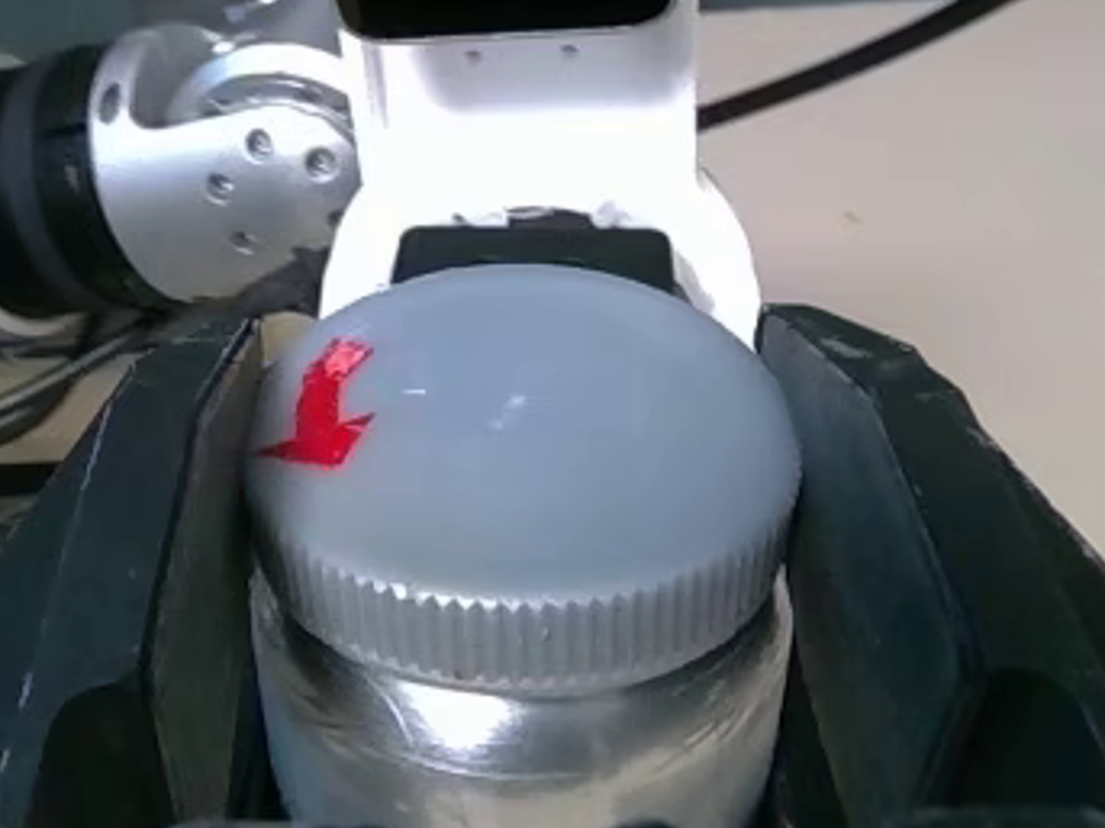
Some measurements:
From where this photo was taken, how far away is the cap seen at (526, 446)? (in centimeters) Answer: 11.4 centimeters
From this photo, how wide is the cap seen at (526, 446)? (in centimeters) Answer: 4.9 centimeters
